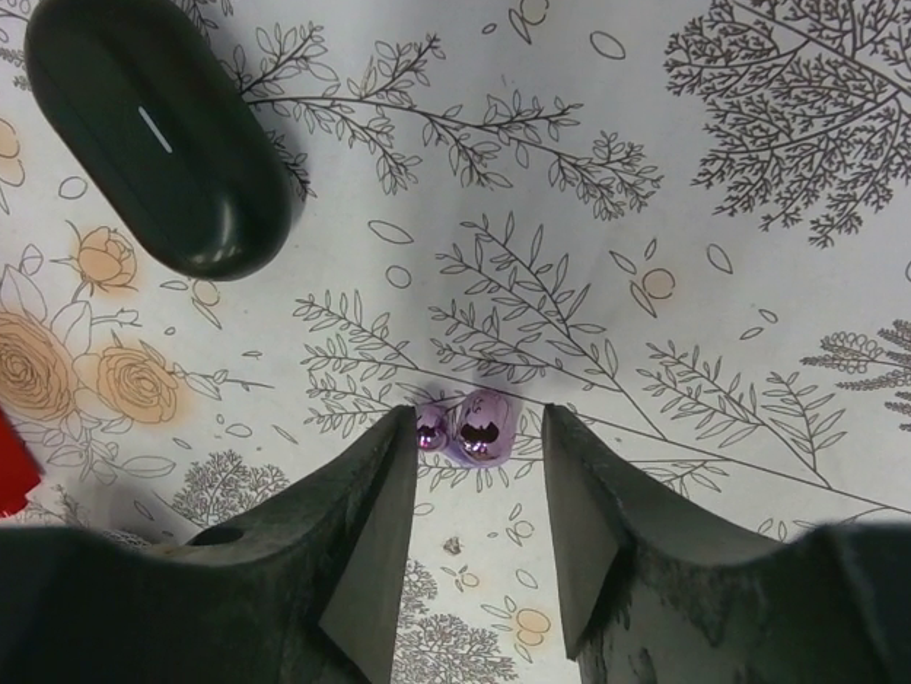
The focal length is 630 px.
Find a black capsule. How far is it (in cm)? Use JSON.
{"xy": [163, 127], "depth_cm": 12.6}
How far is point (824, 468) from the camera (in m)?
0.157
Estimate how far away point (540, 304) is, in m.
0.152
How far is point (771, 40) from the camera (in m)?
0.120
